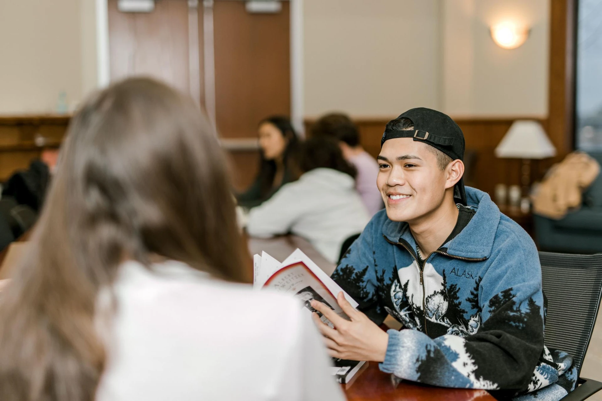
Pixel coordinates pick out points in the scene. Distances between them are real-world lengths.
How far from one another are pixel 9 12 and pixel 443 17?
5.22 meters

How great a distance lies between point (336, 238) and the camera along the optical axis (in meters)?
3.31

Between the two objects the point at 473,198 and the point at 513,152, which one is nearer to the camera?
the point at 473,198

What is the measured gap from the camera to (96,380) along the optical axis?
71cm

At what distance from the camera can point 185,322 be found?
2.25 ft

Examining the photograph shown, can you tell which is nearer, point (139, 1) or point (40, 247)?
point (40, 247)

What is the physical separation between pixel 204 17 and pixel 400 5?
256 centimetres

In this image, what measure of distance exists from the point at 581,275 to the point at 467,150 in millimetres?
5374

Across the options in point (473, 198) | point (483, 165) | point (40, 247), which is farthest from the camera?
point (483, 165)

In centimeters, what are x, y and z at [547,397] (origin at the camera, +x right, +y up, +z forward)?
(55, -44, 134)

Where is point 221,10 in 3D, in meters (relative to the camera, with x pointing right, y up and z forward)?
(-1.01, 2.40, 7.61)

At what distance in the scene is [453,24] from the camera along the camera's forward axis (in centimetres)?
774

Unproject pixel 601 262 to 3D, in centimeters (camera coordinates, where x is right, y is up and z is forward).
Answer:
(79, -16, 158)

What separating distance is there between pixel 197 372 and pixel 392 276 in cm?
96

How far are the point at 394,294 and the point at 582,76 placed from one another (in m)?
5.70

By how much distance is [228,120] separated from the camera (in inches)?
305

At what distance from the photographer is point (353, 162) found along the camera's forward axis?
4184mm

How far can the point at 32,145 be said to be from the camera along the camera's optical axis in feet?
21.3

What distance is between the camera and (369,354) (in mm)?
1172

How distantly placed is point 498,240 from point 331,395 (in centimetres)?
75

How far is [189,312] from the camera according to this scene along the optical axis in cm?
69

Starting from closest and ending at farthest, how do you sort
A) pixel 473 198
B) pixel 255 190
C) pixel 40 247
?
pixel 40 247
pixel 473 198
pixel 255 190

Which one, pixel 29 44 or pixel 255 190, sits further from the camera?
pixel 29 44
